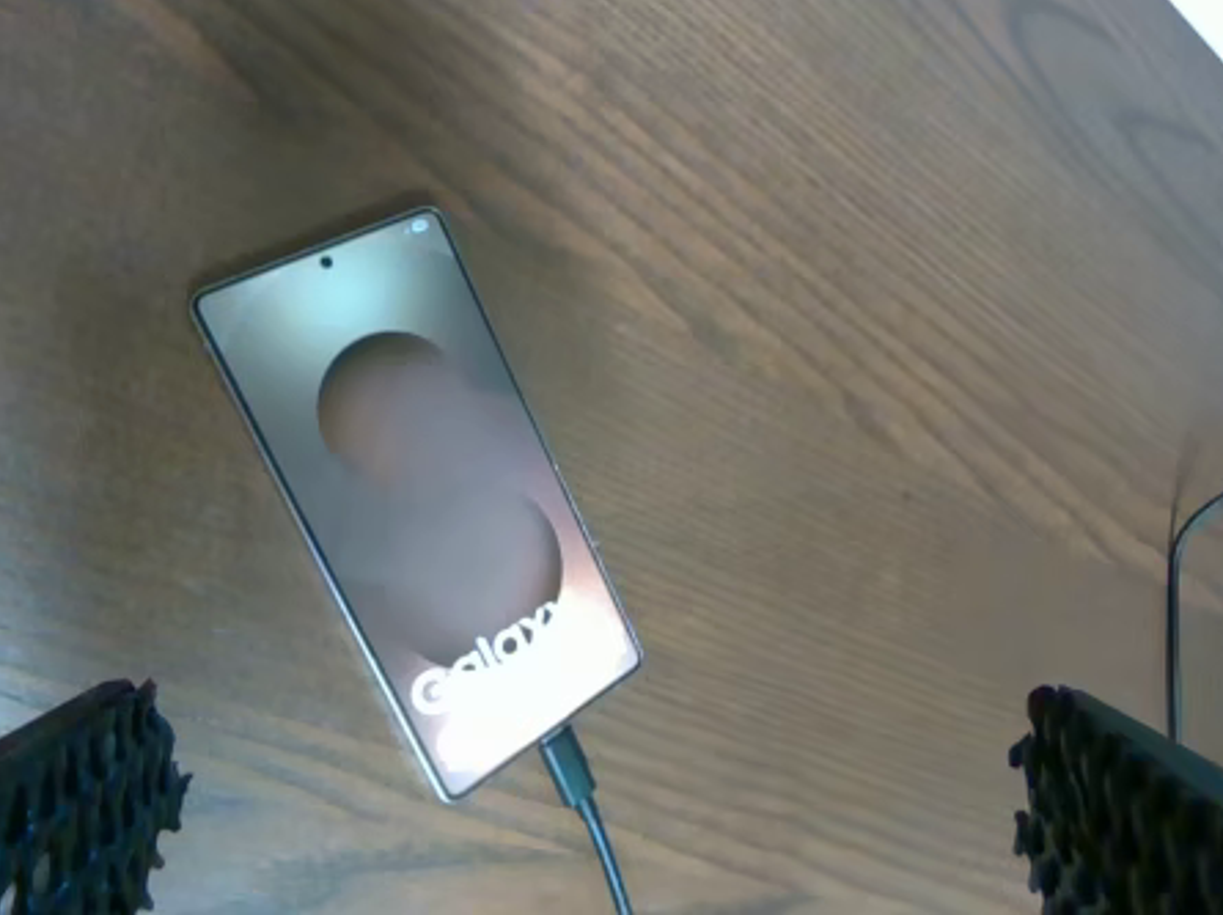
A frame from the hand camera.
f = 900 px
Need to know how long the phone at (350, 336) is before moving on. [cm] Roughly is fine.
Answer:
16 cm
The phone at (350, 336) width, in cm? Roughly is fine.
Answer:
8 cm
